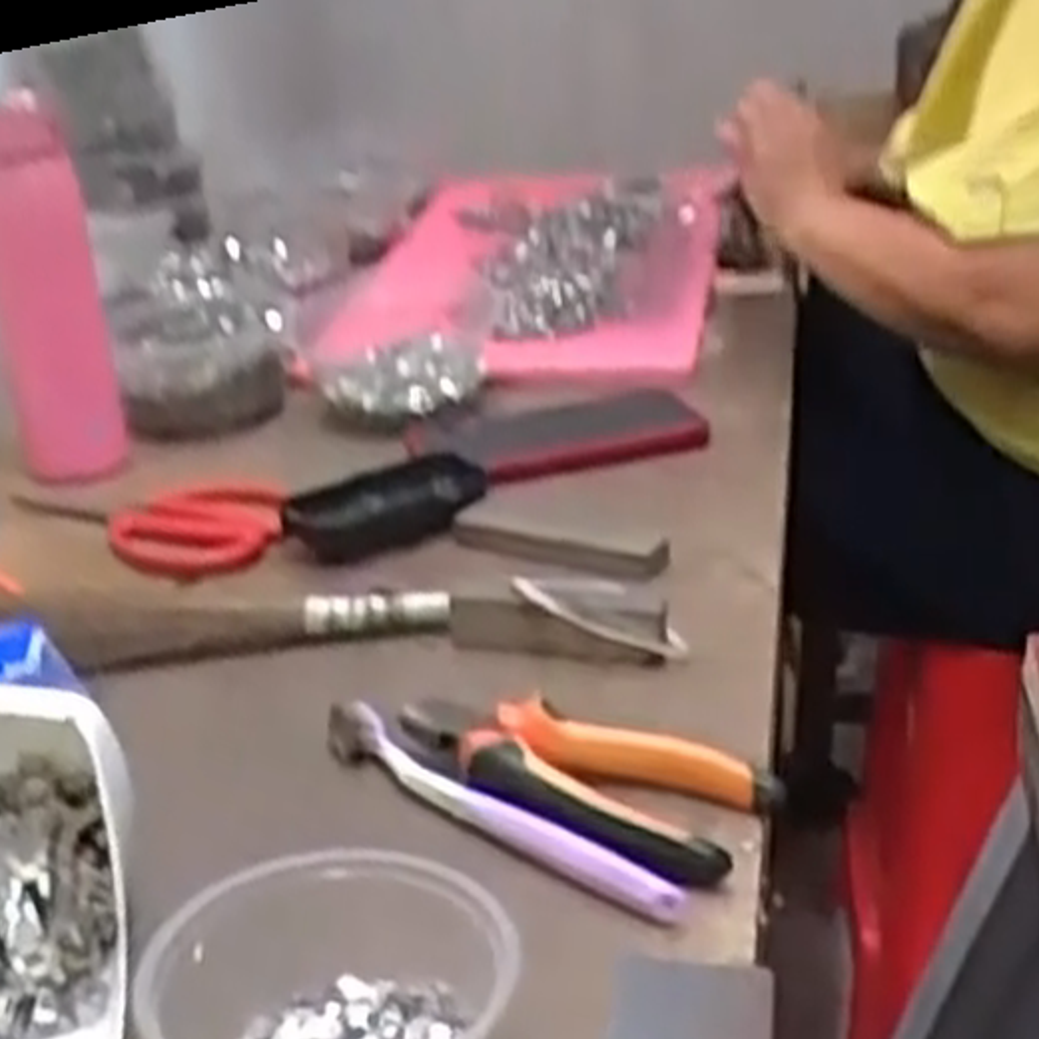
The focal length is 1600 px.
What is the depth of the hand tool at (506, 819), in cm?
59.4
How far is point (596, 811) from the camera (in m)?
0.59
